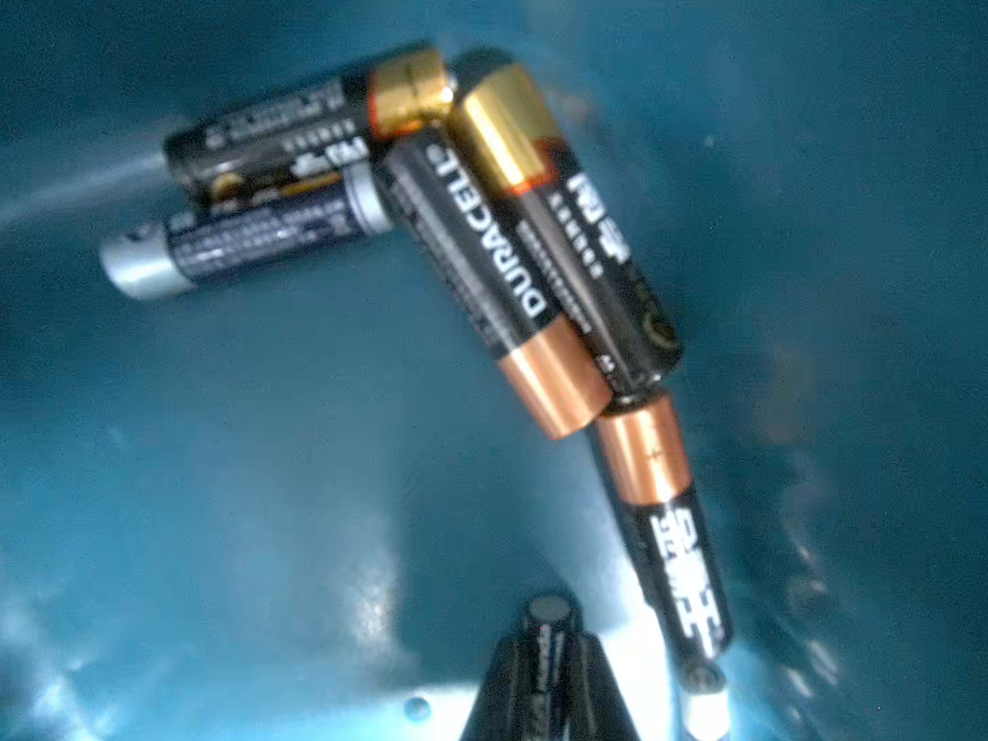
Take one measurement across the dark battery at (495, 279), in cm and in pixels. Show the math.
Actual span ≈ 1.3 cm
Edges: (460, 304), (530, 256)
Span in pixels = √((530 − 460)² + (304 − 256)²) = 85 px
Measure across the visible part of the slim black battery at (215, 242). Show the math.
Actual span ≈ 4.5 cm
Edges: (107, 274), (379, 196)
Span in pixels = √((379 − 107)² + (274 − 196)²) = 283 px
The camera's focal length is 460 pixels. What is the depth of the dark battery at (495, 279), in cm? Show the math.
Distance = focal length × actual span ÷ span in pixels = 460 × 1.3 ÷ 85 = 7.0 cm
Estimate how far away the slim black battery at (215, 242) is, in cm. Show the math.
Distance = focal length × actual span ÷ span in pixels = 460 × 4.5 ÷ 283 = 7.3 cm
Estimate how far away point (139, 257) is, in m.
0.07
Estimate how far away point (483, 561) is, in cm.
9.1
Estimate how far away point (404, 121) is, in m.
0.07
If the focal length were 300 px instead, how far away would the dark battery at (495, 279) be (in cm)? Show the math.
Distance = focal length × actual span ÷ span in pixels = 300 × 1.3 ÷ 85 = 4.6 cm
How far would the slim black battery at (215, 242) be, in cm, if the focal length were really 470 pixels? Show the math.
Distance = focal length × actual span ÷ span in pixels = 470 × 4.5 ÷ 283 = 7.5 cm
